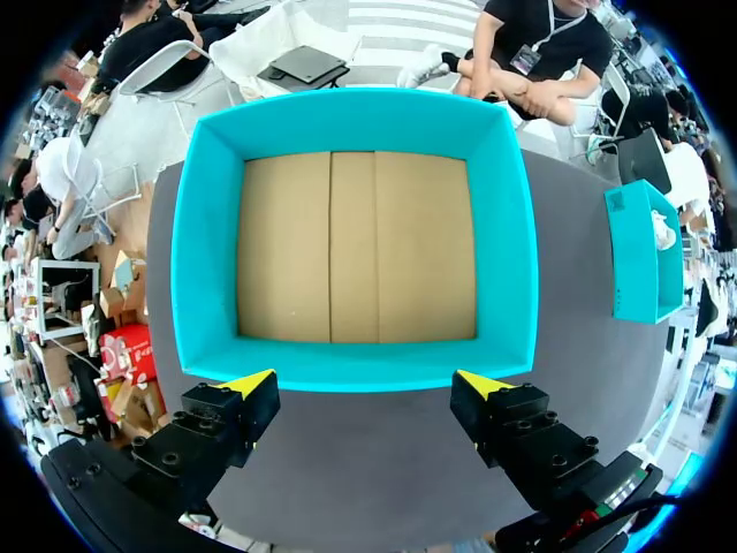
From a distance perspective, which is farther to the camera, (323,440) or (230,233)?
(323,440)

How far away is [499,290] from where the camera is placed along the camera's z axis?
27.2 centimetres

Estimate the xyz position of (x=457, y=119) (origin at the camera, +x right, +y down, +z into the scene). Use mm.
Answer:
(111, -197, 233)

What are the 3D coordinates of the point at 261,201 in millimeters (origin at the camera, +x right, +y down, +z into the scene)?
(-158, -122, 330)

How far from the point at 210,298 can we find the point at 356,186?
9.94 inches

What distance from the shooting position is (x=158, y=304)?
13.08 inches

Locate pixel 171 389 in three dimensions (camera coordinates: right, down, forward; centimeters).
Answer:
(-39.0, 21.6, 33.3)

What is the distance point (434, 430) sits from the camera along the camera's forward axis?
0.340 meters

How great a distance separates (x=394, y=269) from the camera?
333mm

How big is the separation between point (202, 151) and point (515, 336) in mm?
428

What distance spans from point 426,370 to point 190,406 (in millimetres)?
209

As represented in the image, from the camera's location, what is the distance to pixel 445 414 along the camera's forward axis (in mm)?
340

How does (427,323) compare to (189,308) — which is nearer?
(189,308)

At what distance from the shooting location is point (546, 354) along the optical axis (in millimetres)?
342

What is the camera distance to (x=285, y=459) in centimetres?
33.7

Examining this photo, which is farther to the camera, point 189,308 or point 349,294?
point 349,294

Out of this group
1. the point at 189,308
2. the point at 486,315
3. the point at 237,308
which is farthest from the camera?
the point at 237,308

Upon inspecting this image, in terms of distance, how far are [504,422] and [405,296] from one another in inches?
10.92

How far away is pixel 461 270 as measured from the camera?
335mm

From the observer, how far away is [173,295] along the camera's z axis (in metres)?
0.196

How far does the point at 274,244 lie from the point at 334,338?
15.8cm

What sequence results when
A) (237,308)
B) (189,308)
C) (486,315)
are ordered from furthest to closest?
(237,308), (486,315), (189,308)

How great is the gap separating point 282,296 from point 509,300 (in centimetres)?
29.6
